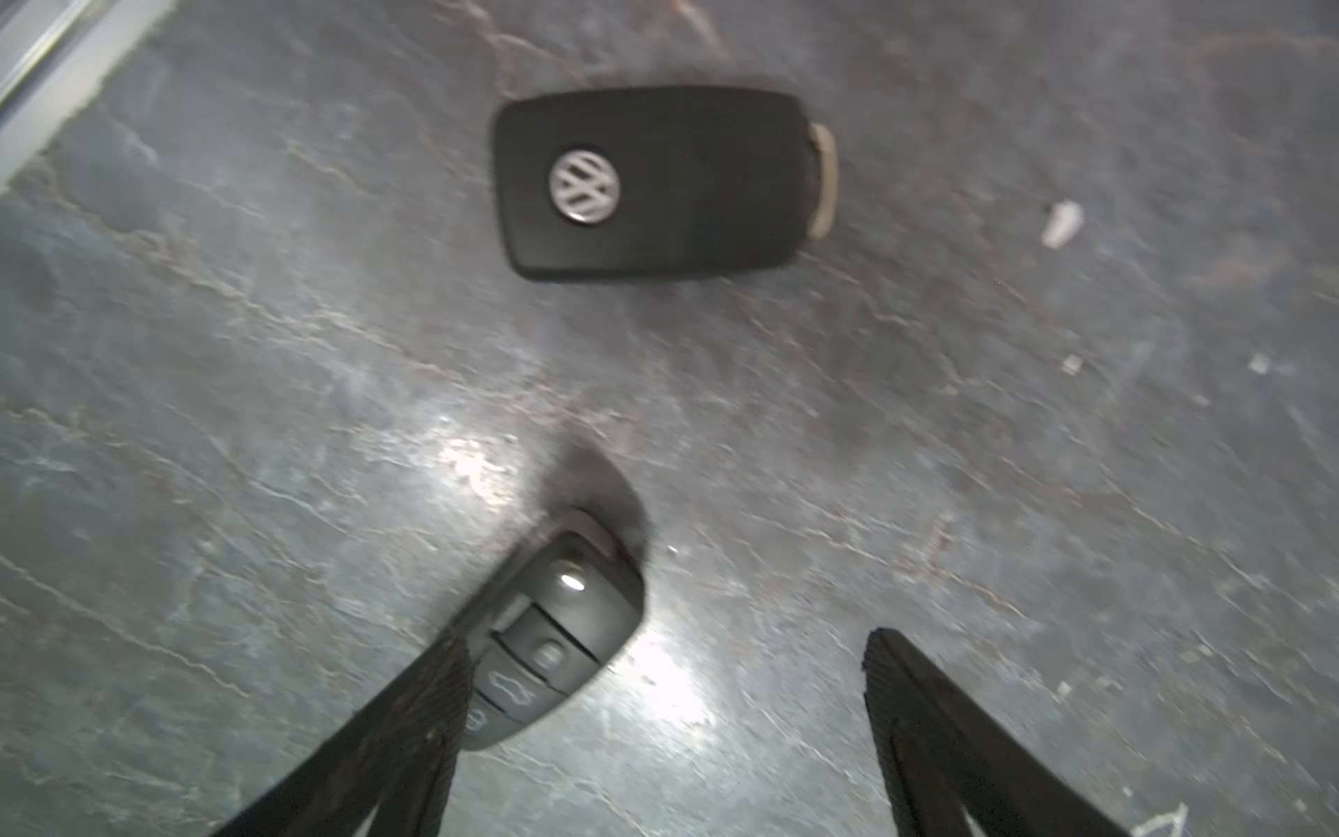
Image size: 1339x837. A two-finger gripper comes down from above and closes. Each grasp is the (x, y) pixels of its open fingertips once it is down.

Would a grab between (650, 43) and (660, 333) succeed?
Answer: Yes

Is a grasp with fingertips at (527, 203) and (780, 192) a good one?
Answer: No

